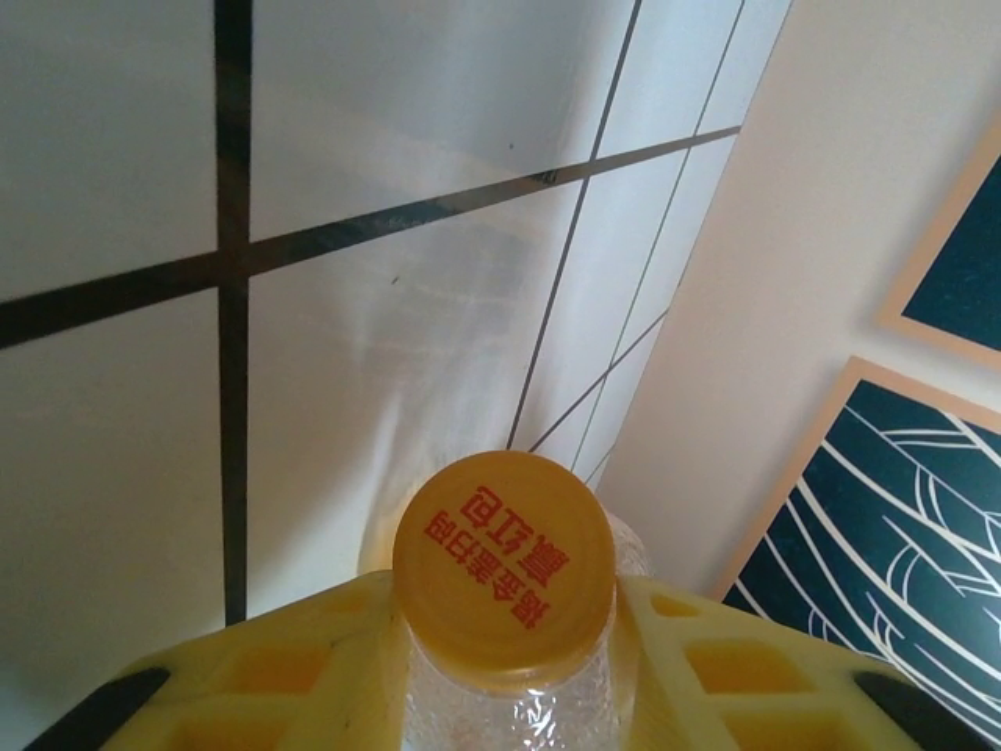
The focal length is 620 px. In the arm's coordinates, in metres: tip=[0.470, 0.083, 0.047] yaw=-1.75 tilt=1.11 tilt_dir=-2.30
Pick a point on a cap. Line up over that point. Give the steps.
Cap: pixel (501, 571)
Where the gripper would land: (328, 498)
Error right in the picture ≈ 0.001 m
Error up in the picture ≈ 0.010 m, ignoring height (the point only appears below the landing spot because of the viewpoint)
Picture right, in the arm's axes = (cos(yaw), sin(yaw)) = (cos(-1.75), sin(-1.75)) = (-0.178, -0.984)
Picture up, in the arm's axes = (-sin(yaw), cos(yaw)) = (0.984, -0.178)
Move = error right × picture right + error up × picture up = 0.001 × (-0.178, -0.984) + 0.010 × (0.984, -0.178) = (0.010, -0.003) m
Goal = tip + move = (0.470, 0.083) + (0.010, -0.003) = (0.480, 0.080) m
Distance to move = √(0.010² + (-0.003)²) = 0.010 m
Lined up before moving (within 0.02 m)? 0.010 < 0.02, so yes
